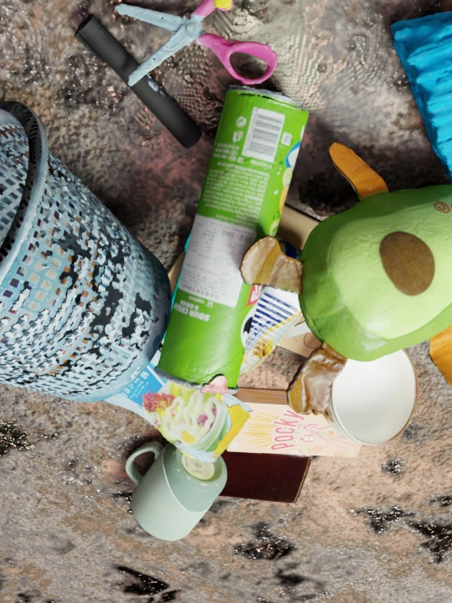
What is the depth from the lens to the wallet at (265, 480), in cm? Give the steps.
Opposite edges: (222, 457), (309, 464)
True span across the line of sight ≈ 10.7 cm
Span in the image = √((309 − 222)² + (464 − 457)²) = 87 px
Focal length ≈ 770 px
Depth = focal length × true span ÷ span in the image = 770 × 10.7 ÷ 87 = 94.7 cm
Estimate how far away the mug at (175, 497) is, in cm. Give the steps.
Opposite edges: (125, 472), (227, 472)
True span across the line of sight ≈ 12.0 cm
Span in the image = 227 − 125 = 102 px
Depth = focal length × true span ÷ span in the image = 770 × 12.0 ÷ 102 = 90.6 cm
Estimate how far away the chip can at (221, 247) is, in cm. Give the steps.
Opposite edges: (269, 91), (192, 385)
True span across the line of sight ≈ 24.4 cm
Span in the image = √((269 − 192)² + (385 − 91)²) = 304 px
Depth = focal length × true span ÷ span in the image = 770 × 24.4 ÷ 304 = 61.8 cm
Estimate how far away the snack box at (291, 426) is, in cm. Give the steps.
Opposite edges: (233, 439), (361, 447)
True span across the line of sight ≈ 14.7 cm
Span in the image = √((361 − 233)² + (447 − 439)²) = 128 px
Depth = focal length × true span ÷ span in the image = 770 × 14.7 ÷ 128 = 88.4 cm
